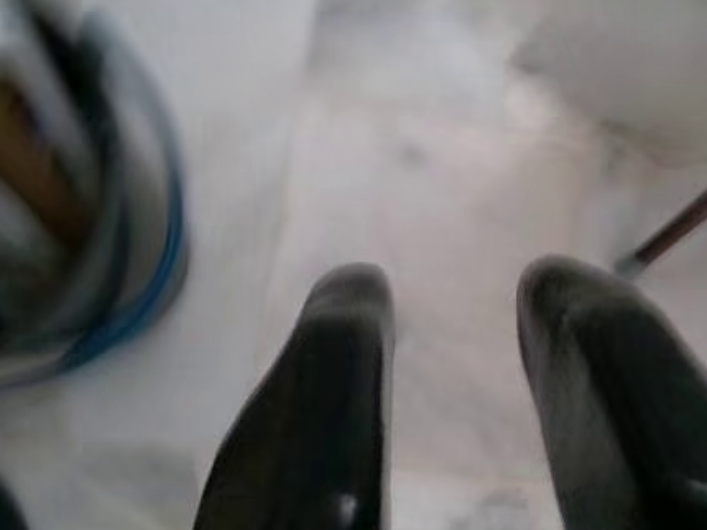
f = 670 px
Input: quick q: the point at <646, 158> under 1300 millimetres from the cam?
Options: No | Yes
Output: Yes
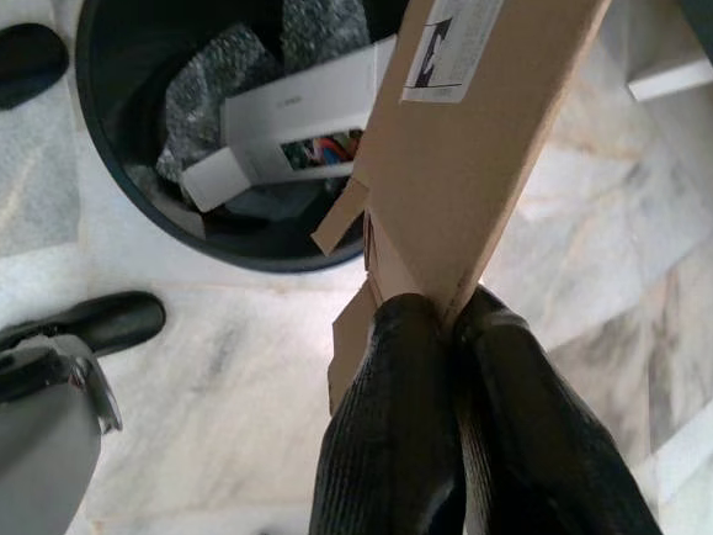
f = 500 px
Input: quick q: the bin at <191, 141> under 900 millimetres from the cam?
Options: No | Yes
Output: Yes
